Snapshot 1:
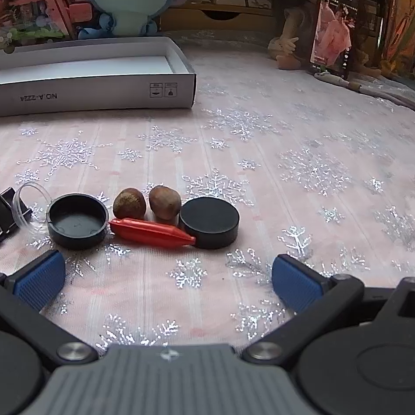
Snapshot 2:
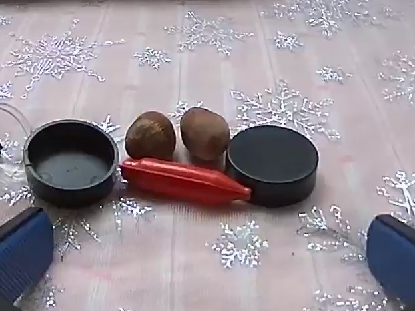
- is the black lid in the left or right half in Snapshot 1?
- left
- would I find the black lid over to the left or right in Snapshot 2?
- right
